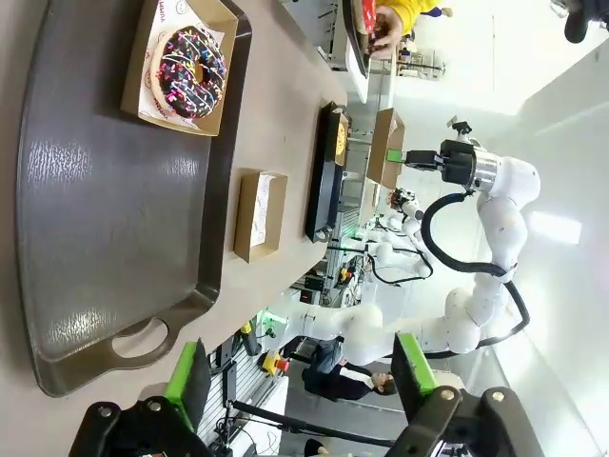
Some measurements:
For this image, determine the depth of the spot at pixel x=237, y=358. Answer in cm. Answer in a sentence.

It's about 98.4 centimeters away.

What's the camera's distance to the spot at pixel x=201, y=136 in cm? Answer in a sentence.

It's 38.7 centimeters away.

Is the spot at pixel x=422, y=291 farther from the camera than the spot at pixel x=200, y=310, or is it the other way around? Answer in a sentence.

It's the spot at pixel x=422, y=291.

The spot at pixel x=237, y=358 from the spot at pixel x=45, y=129, distance in cm? Answer in a sentence.

My estimate is 91.3 centimeters.

Figure out the depth difference between the spot at pixel x=395, y=405 and the closer spot at pixel x=255, y=53
Answer in cm. Answer in a sentence.

It's 334.0 centimeters farther away.

Calculate the distance from the spot at pixel x=255, y=53 to the spot at pixel x=395, y=405. Answer in cm. Answer in a sentence.

They're about 429.0 centimeters apart.

Is the spot at pixel x=45, y=129 at less than 13 centimeters from the camera? (yes/no)

No

